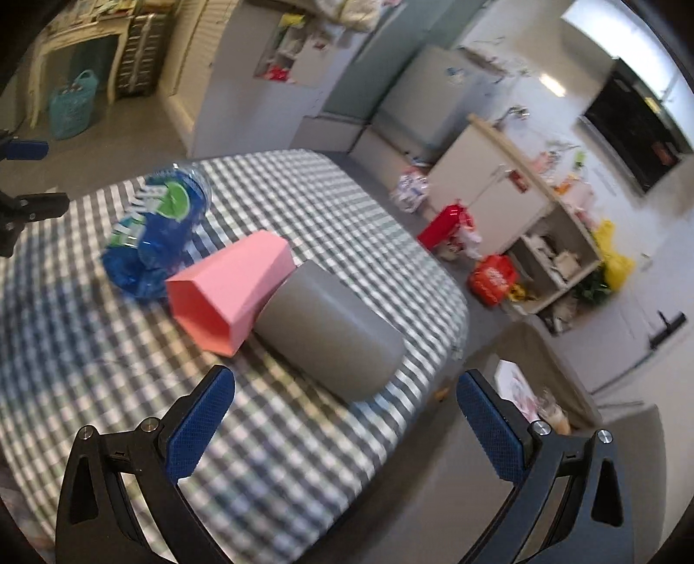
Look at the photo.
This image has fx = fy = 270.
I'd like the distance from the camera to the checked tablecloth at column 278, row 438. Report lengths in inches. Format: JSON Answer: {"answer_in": 7.0}
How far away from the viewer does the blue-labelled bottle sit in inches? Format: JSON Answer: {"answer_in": 6.3}
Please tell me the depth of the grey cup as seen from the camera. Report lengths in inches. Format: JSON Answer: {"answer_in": 7.5}
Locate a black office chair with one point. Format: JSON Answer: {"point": null}
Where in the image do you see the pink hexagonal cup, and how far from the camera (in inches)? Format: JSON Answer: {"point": [230, 289], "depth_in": 6.6}
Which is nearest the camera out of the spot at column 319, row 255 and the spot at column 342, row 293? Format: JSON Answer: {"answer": "spot at column 342, row 293"}
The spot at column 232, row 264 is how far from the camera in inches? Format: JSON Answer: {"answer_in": 7.1}
